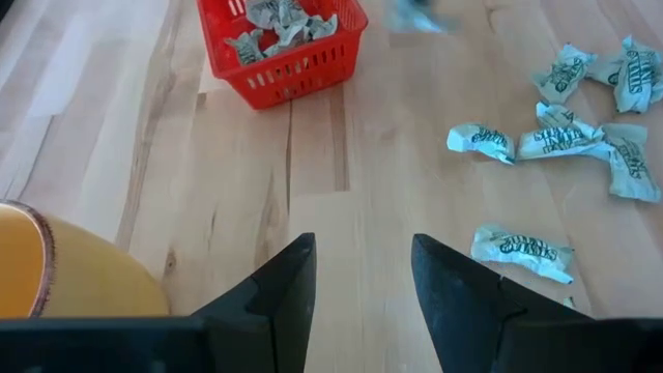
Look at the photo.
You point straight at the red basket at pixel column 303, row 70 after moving 3.4 centimetres left and 5.4 centimetres up.
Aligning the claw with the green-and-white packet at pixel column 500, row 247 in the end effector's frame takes 8.7 centimetres right and 4.3 centimetres down.
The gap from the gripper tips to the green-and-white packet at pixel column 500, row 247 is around 12.4 centimetres.
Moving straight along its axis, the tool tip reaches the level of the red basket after 16.6 centimetres.
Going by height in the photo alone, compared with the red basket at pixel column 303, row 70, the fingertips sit lower.
